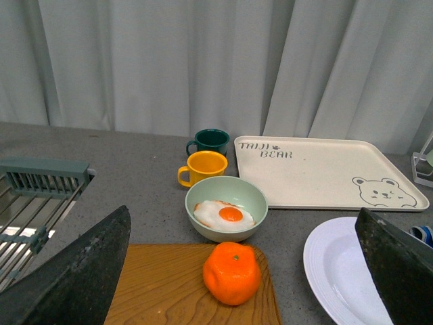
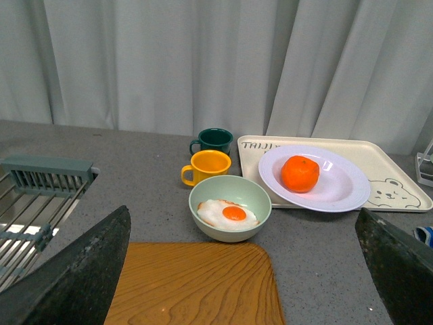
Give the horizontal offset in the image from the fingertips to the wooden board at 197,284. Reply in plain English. 3.5 centimetres to the left to line up with the wooden board at 197,284.
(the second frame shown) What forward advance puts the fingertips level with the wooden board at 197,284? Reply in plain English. 15.4 centimetres forward.
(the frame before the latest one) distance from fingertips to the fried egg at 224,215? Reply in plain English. About 35.7 centimetres from the fried egg at 224,215.
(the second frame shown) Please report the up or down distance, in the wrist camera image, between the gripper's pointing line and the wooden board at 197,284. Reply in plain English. Move 24.9 centimetres down.
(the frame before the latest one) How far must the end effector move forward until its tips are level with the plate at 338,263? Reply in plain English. 19.8 centimetres more.
